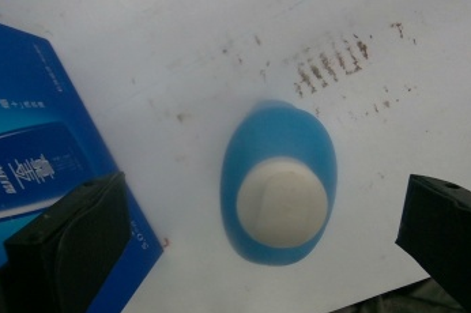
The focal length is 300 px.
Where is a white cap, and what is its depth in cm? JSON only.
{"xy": [282, 198], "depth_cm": 9.7}
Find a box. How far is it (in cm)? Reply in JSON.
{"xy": [25, 147], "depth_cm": 20.4}
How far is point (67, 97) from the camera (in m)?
0.275
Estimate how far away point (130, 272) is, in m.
0.254
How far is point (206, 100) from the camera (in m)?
0.284
